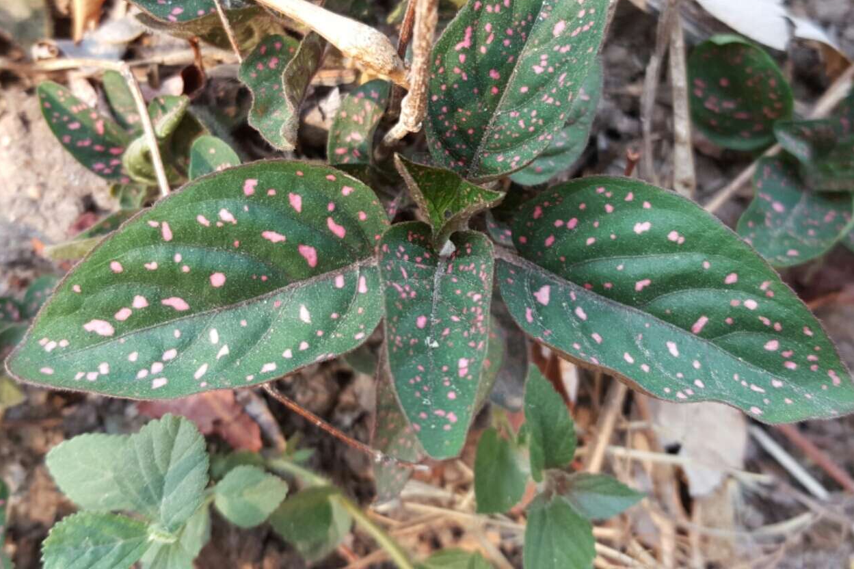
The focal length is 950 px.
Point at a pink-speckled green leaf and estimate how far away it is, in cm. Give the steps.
Position in the image: (216, 288)
Endpoints: (8, 366), (383, 223)
Size in pixels = √((383 - 8)² + (366 - 223)²) = 401 px
Actual size ≈ 5.6 cm
Distance from the camera = focal length × actual size / size in pixels = 950 × 5.6 / 401 = 13.3 cm
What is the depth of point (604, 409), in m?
0.194
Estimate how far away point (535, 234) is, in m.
0.152
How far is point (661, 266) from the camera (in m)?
0.142
